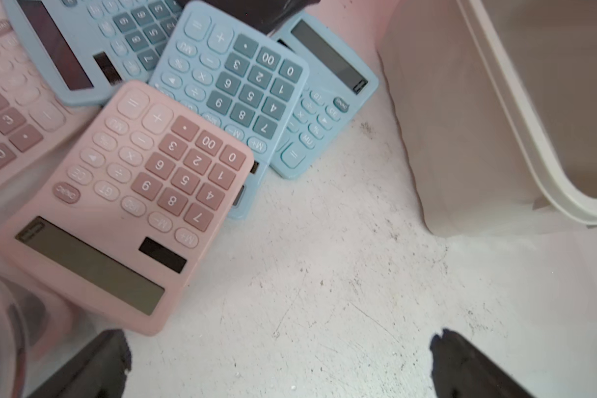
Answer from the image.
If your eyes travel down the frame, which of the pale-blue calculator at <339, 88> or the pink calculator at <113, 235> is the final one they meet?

The pink calculator.

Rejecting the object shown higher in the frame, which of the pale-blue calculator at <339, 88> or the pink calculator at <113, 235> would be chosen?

The pink calculator.

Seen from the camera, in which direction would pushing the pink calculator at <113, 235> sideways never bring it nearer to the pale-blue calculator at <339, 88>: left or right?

Left.

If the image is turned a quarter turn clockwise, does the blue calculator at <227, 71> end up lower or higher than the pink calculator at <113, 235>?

Lower.

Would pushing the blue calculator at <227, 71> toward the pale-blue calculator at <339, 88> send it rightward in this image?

Yes.

